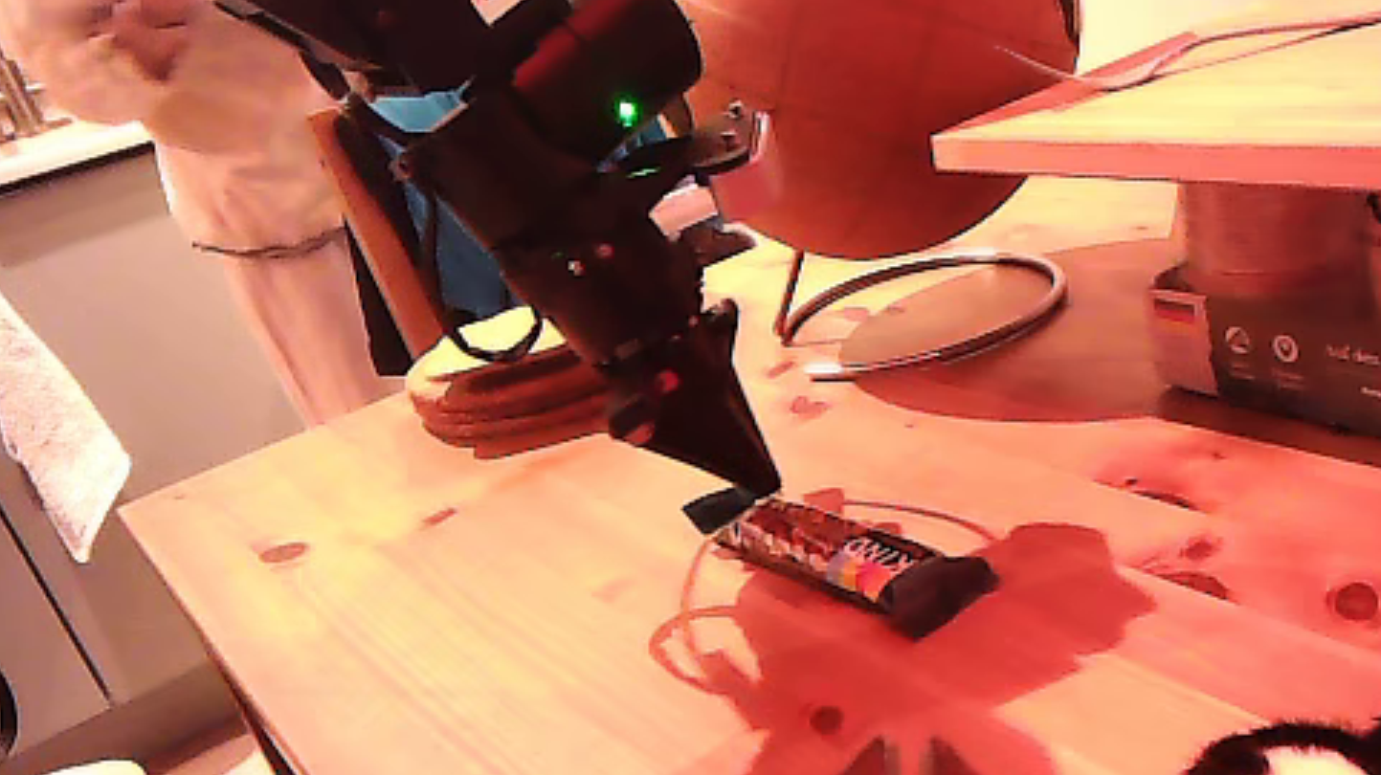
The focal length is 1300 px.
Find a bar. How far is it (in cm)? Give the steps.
Position in the image: (851, 564)
Edges: (841, 599), (863, 524)
Size in the image = √((863 - 841)² + (599 - 524)²) = 78 px
Actual size ≈ 3.4 cm
Depth = focal length · actual size / size in the image = 1300 · 3.4 / 78 = 56.7 cm
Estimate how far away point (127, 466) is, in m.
1.83
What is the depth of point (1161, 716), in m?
0.43
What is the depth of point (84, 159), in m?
1.85
